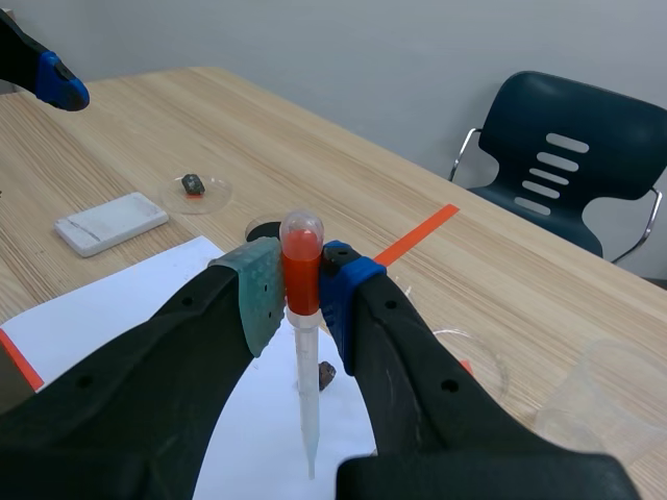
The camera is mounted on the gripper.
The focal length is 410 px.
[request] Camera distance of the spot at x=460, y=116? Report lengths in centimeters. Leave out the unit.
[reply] 122.3
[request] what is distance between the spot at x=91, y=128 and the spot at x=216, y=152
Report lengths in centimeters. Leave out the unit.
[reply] 20.2
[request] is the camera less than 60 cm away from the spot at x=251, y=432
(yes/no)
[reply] Yes
